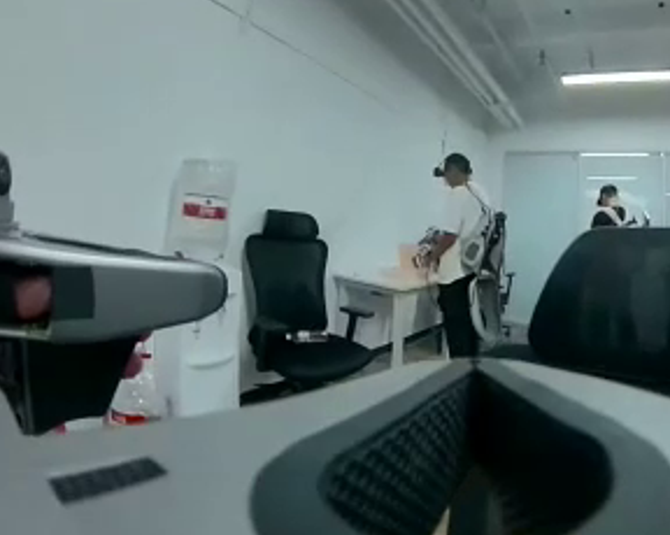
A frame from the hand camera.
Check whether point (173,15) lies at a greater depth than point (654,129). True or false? false
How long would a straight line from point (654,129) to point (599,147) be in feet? 2.5 ft
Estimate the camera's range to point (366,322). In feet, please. 9.3 ft
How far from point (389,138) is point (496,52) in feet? 7.1 ft
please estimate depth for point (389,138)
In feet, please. 9.0 ft
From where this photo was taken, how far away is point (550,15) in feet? 8.4 ft
